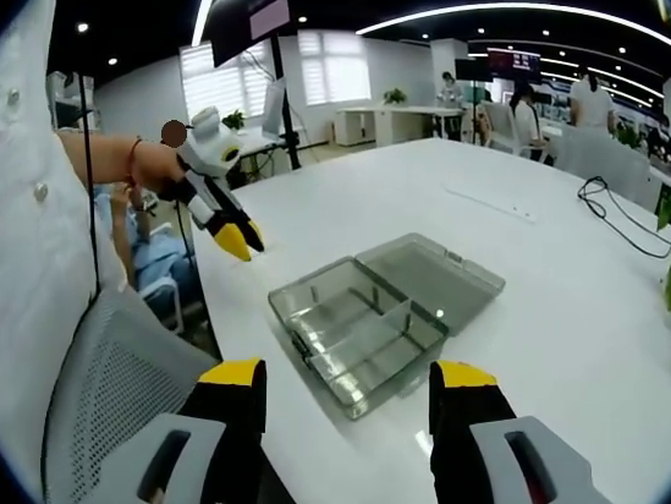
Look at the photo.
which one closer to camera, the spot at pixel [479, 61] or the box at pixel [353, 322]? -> The box at pixel [353, 322]
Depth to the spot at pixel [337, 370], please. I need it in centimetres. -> 23.7 centimetres
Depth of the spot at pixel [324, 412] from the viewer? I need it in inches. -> 8.0 inches
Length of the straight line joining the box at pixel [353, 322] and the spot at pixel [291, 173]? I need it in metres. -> 0.693 metres
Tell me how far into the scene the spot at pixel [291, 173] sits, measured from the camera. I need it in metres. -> 0.860 metres
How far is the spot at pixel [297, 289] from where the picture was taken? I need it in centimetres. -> 29.3 centimetres
